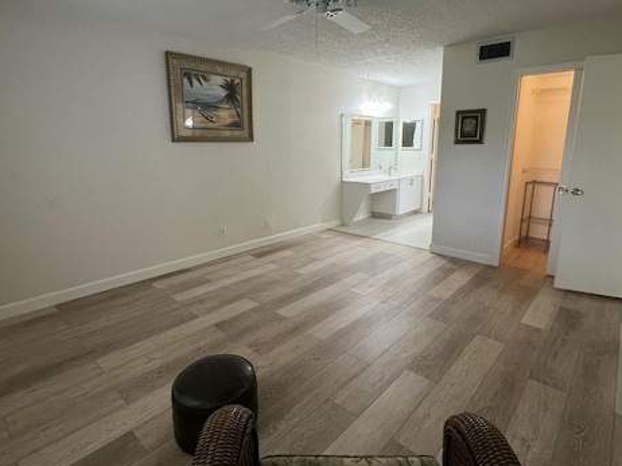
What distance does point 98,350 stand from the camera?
237 cm

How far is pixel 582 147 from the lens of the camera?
115 inches

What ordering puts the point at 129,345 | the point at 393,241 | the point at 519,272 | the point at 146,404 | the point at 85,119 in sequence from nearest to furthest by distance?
the point at 146,404 → the point at 129,345 → the point at 85,119 → the point at 519,272 → the point at 393,241

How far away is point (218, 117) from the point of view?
380 cm

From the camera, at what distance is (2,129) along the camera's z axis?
2574 millimetres

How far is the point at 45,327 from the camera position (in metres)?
2.65

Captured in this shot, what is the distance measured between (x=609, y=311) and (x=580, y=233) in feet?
2.29

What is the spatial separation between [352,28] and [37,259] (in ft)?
10.3

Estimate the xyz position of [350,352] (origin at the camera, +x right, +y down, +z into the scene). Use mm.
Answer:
(274, 798, 2327)

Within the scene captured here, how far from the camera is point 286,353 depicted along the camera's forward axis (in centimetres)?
232

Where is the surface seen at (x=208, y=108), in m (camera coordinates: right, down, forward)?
(-1.14, -1.40, 3.68)

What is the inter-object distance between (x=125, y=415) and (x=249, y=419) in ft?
3.82

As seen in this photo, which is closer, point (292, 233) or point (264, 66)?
point (264, 66)

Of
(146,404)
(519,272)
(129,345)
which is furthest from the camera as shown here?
(519,272)

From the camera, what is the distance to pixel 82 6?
2594 millimetres

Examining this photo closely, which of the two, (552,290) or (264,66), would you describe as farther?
(264,66)

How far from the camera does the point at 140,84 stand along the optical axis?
3.18 meters

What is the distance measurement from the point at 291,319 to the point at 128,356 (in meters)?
1.15

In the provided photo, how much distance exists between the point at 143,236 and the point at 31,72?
64.6 inches

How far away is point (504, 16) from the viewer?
9.15 feet

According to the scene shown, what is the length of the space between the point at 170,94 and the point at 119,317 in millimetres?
2171

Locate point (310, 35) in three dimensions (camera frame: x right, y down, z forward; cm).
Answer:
(0, -202, 332)
